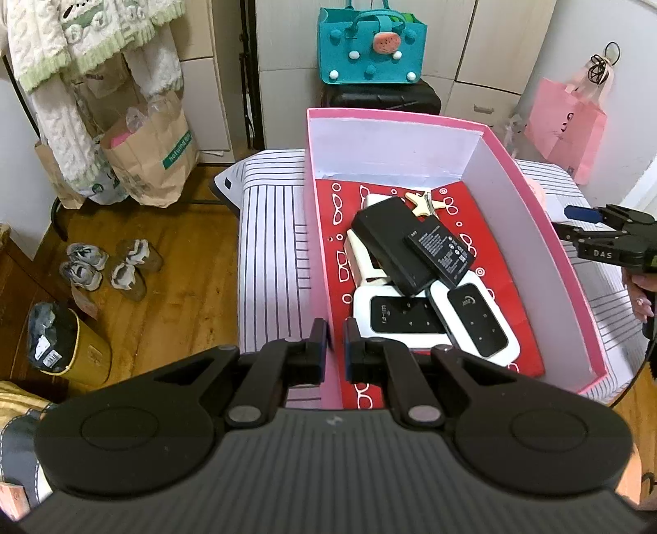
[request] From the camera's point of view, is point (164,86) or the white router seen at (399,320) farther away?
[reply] Point (164,86).
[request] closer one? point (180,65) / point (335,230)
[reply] Point (335,230).
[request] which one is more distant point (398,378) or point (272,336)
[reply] Point (272,336).
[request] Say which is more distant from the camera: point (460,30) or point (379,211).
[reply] Point (460,30).
